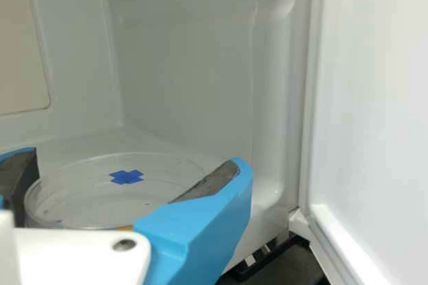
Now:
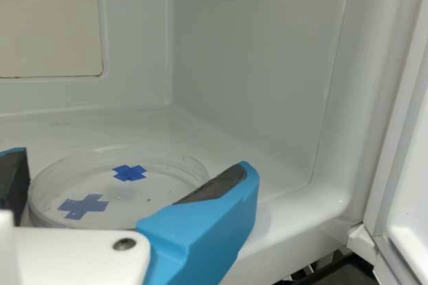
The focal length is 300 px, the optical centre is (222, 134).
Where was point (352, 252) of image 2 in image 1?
[294, 234]
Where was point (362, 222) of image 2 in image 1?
[298, 206]
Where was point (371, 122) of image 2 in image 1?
[287, 121]
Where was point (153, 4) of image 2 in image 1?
[92, 33]
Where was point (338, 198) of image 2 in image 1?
[274, 189]
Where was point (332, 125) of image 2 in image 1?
[259, 127]
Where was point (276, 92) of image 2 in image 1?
[213, 104]
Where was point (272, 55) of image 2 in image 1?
[204, 72]
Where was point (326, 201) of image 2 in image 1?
[265, 193]
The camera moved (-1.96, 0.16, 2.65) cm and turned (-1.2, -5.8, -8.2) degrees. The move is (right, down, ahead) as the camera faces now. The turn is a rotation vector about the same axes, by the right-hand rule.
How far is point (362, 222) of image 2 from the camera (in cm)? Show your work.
Same point in image 1: (298, 206)
Lens distortion: small
With the camera's turn undone = (298, 206) rotated by (1.2, 5.8, 8.2) degrees = (320, 214)
Parallax in x = 320 - 362 = -42 px
Pixels from centre = 320 - 222 = 98 px
Depth = (focal length * move right - pixels from centre * move ahead) / parallax = (300 * (-1.96) - 98 * 2.65) / (-42) = (-588 - 259.7) / (-42) = -847.7 / (-42) = 20.2 cm
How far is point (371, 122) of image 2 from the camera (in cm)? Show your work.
Same point in image 1: (287, 121)
Lens distortion: small
With the camera's turn undone = (287, 121) rotated by (1.2, 5.8, 8.2) degrees = (321, 126)
Parallax in x = 321 - 371 = -50 px
Pixels from centre = 321 - 222 = 99 px
Depth = (focal length * move right - pixels from centre * move ahead) / parallax = (300 * (-1.96) - 99 * 2.65) / (-50) = (-588 - 262.35) / (-50) = -850.35 / (-50) = 17.0 cm
